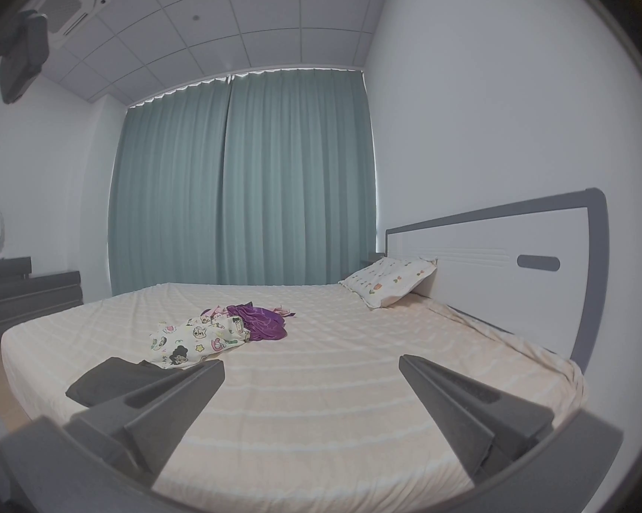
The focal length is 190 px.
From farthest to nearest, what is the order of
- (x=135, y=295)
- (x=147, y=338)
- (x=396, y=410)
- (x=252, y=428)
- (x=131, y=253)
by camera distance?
(x=131, y=253) → (x=135, y=295) → (x=147, y=338) → (x=396, y=410) → (x=252, y=428)

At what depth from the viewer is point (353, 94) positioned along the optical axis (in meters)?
1.84

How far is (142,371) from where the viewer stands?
295mm

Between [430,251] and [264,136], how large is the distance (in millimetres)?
1904

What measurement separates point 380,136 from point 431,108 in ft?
2.78

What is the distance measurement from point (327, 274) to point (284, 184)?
1.00 m

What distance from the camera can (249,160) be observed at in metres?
1.80

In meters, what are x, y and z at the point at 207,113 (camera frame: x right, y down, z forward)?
(-1.271, -1.677, 1.713)

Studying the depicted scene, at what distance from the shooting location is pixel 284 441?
8.86 inches

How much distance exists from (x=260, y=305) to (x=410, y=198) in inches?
46.29

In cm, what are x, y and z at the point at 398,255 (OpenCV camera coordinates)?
(56.1, -0.9, 135.9)

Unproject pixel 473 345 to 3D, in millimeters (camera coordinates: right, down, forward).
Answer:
(480, 268, 477)

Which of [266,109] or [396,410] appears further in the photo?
[266,109]

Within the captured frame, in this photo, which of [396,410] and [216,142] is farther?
[216,142]

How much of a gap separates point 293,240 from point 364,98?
1.83m

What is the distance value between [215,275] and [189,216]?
27.62 inches

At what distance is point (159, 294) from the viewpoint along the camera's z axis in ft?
3.41

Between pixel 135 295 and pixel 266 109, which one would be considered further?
pixel 266 109

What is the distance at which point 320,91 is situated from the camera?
182.5 cm

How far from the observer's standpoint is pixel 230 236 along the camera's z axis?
180.9 centimetres

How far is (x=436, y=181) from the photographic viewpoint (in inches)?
37.17

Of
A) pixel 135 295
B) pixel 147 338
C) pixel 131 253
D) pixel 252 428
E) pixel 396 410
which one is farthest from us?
pixel 131 253

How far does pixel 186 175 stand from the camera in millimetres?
1732
